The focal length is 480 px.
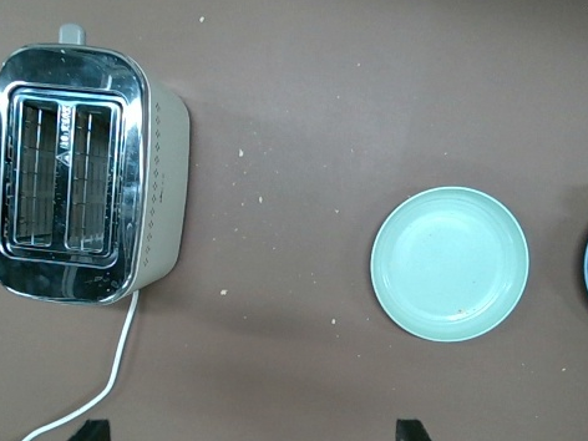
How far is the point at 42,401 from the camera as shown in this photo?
0.651m

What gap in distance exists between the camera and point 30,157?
46.1 centimetres

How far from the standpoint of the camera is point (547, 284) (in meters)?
0.626

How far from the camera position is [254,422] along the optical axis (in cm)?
64.4

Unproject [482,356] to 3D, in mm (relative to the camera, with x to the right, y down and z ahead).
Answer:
(250, 181, 632)

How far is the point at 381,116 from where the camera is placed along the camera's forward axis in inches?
24.54

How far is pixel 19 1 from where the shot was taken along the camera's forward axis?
0.630 metres

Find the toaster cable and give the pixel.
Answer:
[113,374]

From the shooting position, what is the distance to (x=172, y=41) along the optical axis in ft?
2.057

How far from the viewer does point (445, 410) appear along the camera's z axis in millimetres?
636

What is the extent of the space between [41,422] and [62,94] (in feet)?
1.546

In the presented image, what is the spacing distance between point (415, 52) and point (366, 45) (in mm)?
62

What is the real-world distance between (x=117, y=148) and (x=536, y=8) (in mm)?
529

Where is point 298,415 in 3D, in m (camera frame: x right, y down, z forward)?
(0.006, 0.265, 0.641)

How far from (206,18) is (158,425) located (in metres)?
0.546
